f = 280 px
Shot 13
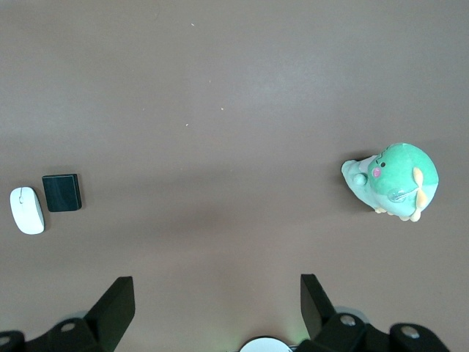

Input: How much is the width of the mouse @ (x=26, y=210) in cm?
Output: 6cm
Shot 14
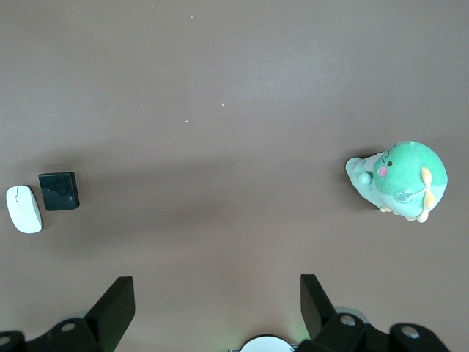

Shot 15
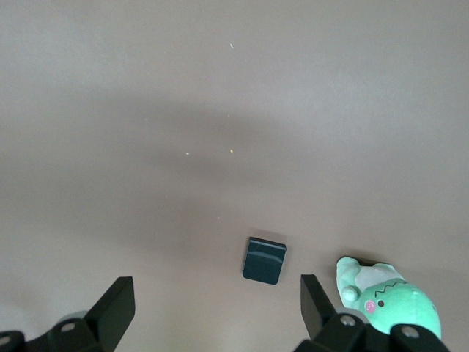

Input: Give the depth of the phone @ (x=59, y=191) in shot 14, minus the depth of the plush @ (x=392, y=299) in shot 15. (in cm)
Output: 24cm
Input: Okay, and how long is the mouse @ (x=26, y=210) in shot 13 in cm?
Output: 11cm
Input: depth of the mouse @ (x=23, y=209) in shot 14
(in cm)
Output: 62cm
